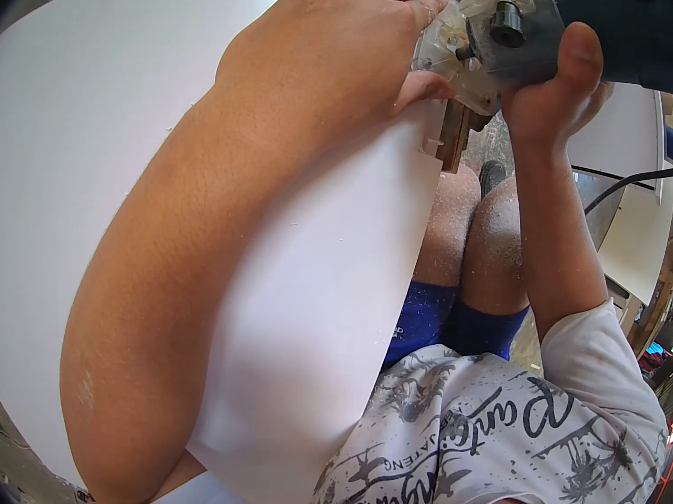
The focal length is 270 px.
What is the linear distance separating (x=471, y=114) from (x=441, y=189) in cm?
18.9

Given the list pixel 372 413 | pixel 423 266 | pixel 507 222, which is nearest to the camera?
pixel 372 413

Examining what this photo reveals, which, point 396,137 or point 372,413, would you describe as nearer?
point 396,137

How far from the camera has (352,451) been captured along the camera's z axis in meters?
0.197

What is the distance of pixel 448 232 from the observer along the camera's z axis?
14.17 inches

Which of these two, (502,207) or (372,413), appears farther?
(502,207)

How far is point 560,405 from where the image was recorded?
0.488 ft

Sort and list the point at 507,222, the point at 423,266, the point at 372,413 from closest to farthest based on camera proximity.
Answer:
the point at 372,413, the point at 507,222, the point at 423,266

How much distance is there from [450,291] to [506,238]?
118 mm

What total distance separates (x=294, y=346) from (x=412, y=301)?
23.3 centimetres

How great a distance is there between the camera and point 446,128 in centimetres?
20.1

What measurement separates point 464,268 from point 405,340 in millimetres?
145

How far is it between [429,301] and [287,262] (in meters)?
0.274

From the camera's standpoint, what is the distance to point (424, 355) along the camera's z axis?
0.392 m

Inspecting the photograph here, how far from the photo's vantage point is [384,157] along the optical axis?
6.55 inches

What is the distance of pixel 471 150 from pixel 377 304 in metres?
0.696

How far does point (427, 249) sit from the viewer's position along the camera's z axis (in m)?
0.365

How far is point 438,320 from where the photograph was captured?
393mm

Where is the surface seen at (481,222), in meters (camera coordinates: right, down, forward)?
(0.201, -0.042, 0.338)

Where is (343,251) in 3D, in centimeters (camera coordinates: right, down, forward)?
(0.5, 0.0, 18.0)

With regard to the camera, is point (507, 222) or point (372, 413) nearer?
point (372, 413)

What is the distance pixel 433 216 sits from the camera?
361 millimetres

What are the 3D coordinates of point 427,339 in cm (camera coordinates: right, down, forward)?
(14.8, 14.4, 40.9)
